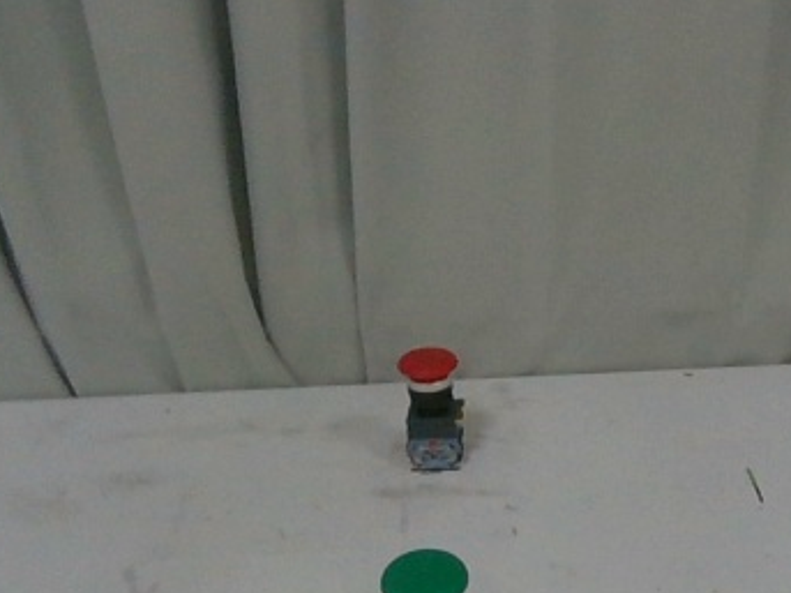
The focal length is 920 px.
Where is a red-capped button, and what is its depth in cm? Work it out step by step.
Position in the image: (425, 365)
Edge pixels: (400, 364), (457, 364)
Span in pixels = 457 - 400 = 57 px
Real span ≈ 3.6 cm
Depth = focal length · real span / span in pixels = 920 · 3.6 / 57 = 58.1 cm
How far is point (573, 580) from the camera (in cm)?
51.0
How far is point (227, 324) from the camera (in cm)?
66.7
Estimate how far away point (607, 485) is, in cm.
59.0
